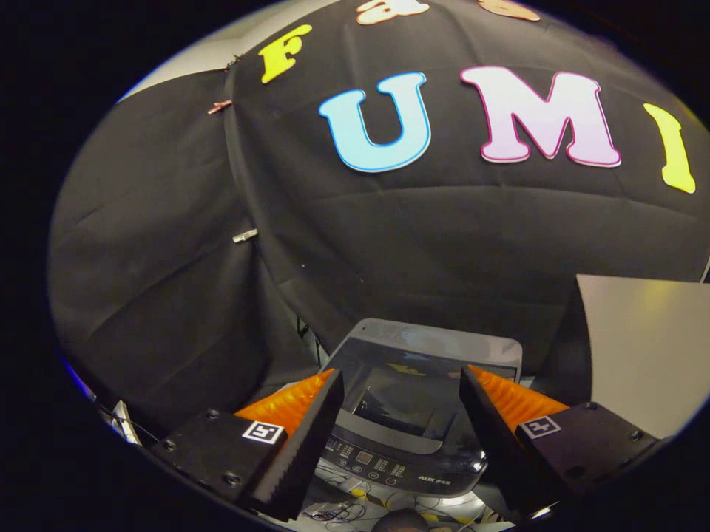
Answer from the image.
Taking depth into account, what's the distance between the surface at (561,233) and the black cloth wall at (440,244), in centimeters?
33.9 cm
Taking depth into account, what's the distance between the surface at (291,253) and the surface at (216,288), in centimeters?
36.9 cm
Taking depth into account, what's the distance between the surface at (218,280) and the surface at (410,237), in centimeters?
77.4 cm
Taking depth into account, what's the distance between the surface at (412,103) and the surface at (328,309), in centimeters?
99.1 cm
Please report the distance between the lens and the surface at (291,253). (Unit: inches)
39.5 in
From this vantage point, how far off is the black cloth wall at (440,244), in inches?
25.4 in
